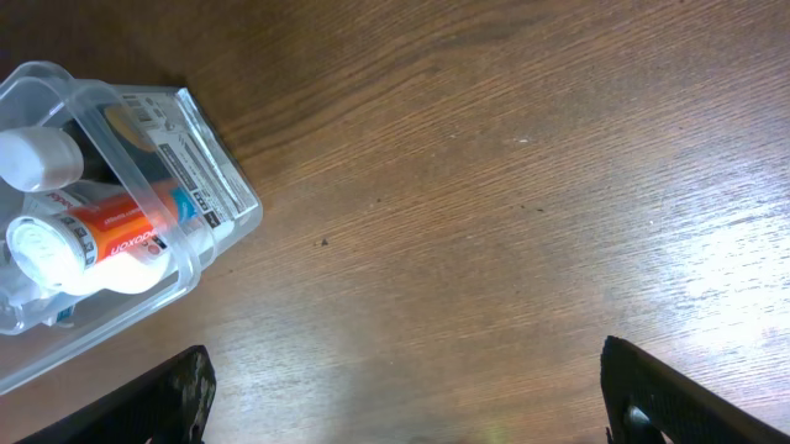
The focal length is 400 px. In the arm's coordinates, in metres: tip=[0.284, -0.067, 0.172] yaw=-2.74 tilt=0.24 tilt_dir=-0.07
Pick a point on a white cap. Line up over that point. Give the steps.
White cap: pixel (42, 165)
Going straight down, the gripper lands at: (450, 188)
Error right in the picture ≈ -0.184 m
Error up in the picture ≈ 0.027 m
Picture right, in the arm's axes = (cos(yaw), sin(yaw)) = (cos(-2.74), sin(-2.74)) = (-0.920, -0.391)
Picture up, in the arm's axes = (-sin(yaw), cos(yaw)) = (0.391, -0.920)
Move = error right · picture right + error up · picture up = -0.184 · (-0.920, -0.391) + 0.027 · (0.391, -0.920) = (0.180, 0.047) m
New position = tip + move = (0.284, -0.067) + (0.180, 0.047) = (0.464, -0.020) m
Distance to move = √(0.180² + 0.047²) = 0.186 m
Lined up before moving (within 0.02 m)? 0.186 ≥ 0.02, so no
